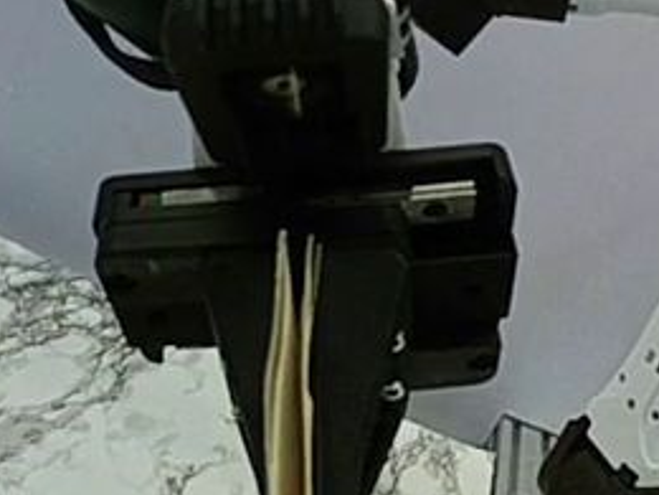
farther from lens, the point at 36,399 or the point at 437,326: point at 36,399
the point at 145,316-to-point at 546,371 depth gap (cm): 54
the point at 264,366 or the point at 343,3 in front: point at 343,3
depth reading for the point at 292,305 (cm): 18
